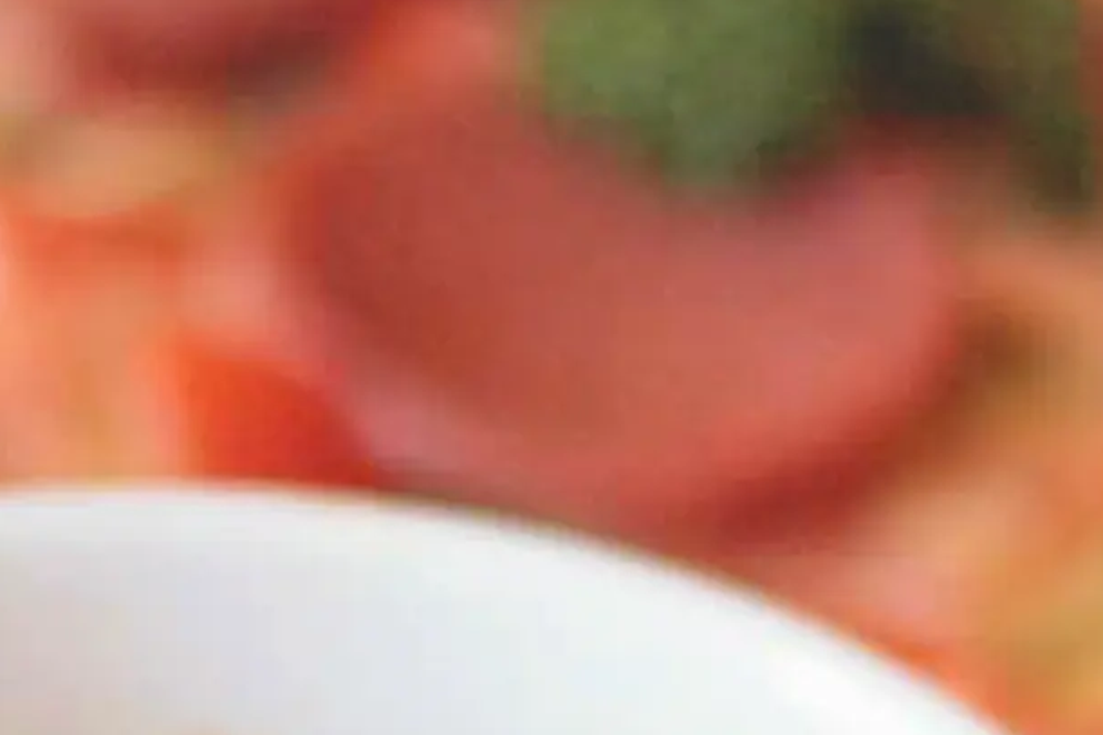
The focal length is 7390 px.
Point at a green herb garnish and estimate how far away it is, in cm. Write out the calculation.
Pixel: (809, 29)
Opposite edges: (526, 17), (1087, 42)
Apparent size = sqrt((1087 - 526)^2 + (42 - 17)^2) = 562 px
True size: about 4.3 cm
Depth = focal length * true size / apparent size = 7390 * 4.3 / 562 = 56.5 cm
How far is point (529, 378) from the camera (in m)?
0.537
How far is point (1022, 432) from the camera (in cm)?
54.2
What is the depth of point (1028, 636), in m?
0.517
